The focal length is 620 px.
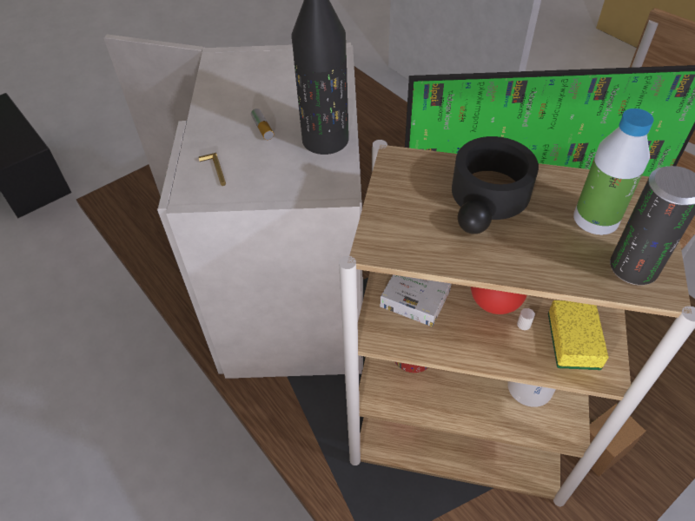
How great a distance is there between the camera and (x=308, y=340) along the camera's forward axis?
3.893 feet

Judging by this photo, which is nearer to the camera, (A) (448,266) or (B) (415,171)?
(A) (448,266)

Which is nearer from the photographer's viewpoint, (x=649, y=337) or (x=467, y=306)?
(x=467, y=306)

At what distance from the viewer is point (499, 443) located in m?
1.177

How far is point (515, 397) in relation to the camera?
39.85 inches

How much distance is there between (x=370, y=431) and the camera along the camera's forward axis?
47.14 inches

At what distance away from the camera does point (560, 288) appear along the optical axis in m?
0.685

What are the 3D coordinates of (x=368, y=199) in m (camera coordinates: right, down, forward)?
(0.027, -0.077, 0.781)

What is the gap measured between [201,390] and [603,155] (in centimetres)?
160.6

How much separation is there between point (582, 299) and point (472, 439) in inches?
23.10

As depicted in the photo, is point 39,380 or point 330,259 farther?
point 39,380

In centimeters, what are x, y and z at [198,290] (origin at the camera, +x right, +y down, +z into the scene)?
(-25.3, 5.1, 105.5)

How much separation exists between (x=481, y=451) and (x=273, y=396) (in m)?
0.423

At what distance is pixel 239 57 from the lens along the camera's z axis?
1.165 meters

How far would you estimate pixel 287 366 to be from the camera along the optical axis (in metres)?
1.261

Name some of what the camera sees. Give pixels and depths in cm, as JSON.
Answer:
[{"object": "box", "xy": [415, 298], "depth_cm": 88.7}, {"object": "cap", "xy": [526, 319], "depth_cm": 86.0}, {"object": "battery", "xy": [261, 124], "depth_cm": 100.8}, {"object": "ball", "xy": [474, 217], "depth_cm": 71.0}]

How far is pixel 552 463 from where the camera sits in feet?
3.773

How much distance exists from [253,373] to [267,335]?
0.150 metres
